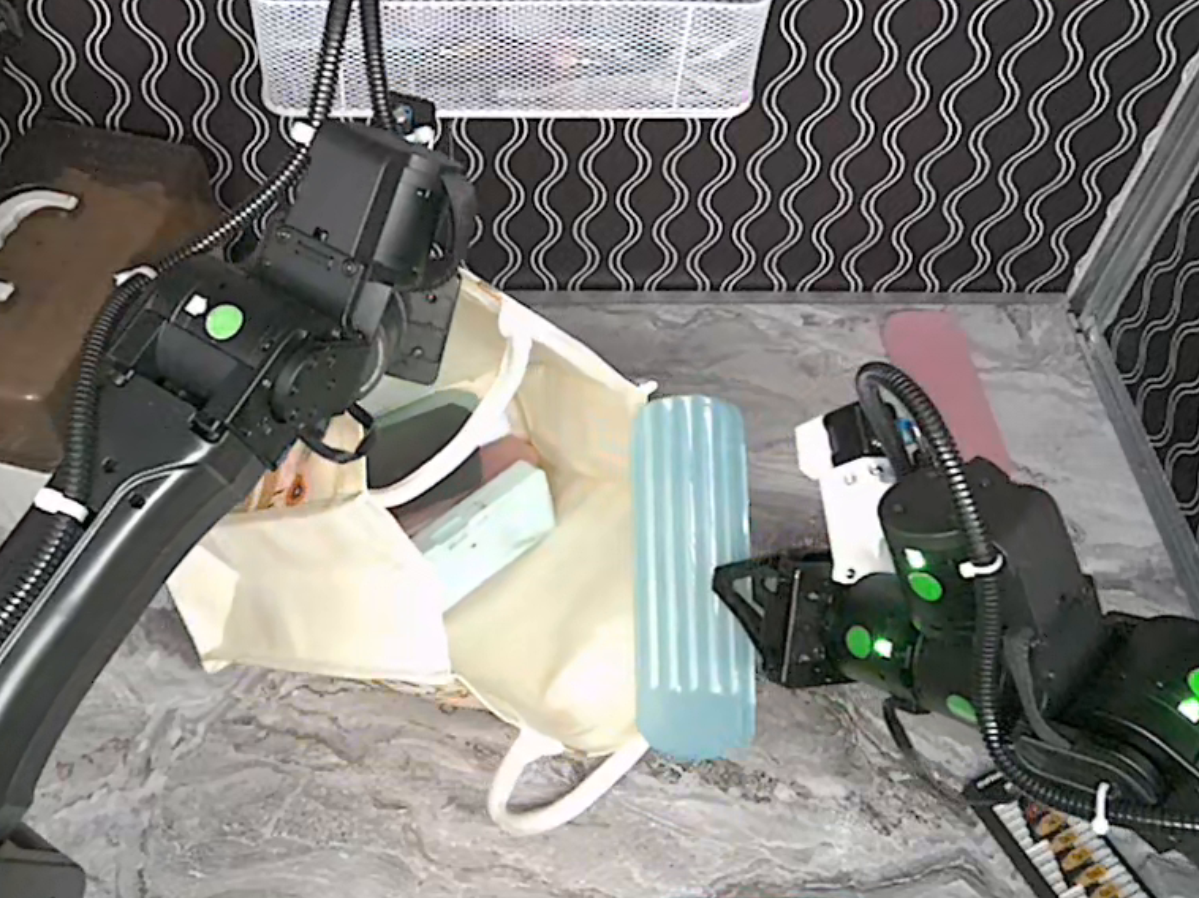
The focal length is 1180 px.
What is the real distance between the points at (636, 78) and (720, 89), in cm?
6.9
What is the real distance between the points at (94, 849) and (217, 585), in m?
0.213
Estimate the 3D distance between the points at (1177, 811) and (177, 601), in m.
0.680
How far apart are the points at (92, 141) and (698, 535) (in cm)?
74.1
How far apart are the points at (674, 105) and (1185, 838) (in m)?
0.638
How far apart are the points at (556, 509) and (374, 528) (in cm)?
31.8
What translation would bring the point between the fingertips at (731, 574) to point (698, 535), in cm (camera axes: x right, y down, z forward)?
-1.8, -2.2, 1.1
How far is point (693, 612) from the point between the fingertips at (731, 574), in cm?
3.3
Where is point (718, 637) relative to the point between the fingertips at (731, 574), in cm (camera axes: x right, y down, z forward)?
-0.8, 3.7, -0.3
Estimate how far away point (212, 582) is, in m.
0.894
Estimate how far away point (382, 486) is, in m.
0.831
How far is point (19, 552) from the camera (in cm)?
45.0
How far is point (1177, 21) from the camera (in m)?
1.022
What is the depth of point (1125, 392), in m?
1.218
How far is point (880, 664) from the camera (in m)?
0.570
